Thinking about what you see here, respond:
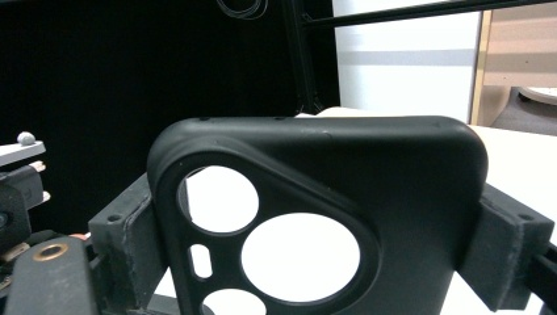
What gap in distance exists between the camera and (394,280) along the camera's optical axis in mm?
77

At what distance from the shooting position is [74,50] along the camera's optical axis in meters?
1.001

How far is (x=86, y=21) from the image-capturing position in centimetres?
100.5

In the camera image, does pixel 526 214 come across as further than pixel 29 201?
No

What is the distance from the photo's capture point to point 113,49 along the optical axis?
3.537ft

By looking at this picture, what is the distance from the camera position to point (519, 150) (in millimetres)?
376

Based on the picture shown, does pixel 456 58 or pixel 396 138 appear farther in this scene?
pixel 456 58

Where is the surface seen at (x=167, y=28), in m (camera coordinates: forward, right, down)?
(1.192, -0.462, -0.542)

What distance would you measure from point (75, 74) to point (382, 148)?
4.105ft

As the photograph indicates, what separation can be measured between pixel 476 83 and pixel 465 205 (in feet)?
4.900

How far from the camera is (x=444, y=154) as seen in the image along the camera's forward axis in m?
0.066

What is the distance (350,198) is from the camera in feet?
0.226

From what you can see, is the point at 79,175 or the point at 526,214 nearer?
the point at 526,214

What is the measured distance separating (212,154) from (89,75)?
1.231 m

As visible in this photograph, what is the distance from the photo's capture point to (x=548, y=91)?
4.890ft

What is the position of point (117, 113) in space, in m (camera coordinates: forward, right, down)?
(1.138, -0.641, -0.175)

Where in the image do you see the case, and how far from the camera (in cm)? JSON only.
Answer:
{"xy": [368, 177], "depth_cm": 6.7}

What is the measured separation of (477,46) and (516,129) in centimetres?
59.2
